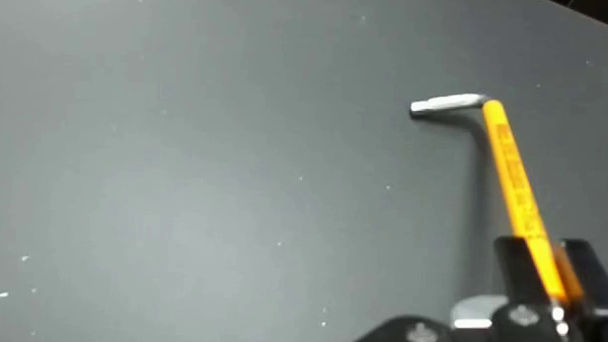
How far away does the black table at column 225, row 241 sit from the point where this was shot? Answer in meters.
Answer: about 0.254 m
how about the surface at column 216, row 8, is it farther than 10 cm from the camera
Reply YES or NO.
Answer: YES
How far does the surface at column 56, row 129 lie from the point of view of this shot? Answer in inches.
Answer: about 10.6 in
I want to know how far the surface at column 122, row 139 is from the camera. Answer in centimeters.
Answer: about 26.9 cm
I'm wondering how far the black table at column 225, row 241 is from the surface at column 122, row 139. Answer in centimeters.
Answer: about 5.3 cm
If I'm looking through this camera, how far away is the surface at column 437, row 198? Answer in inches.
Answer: about 10.6 in
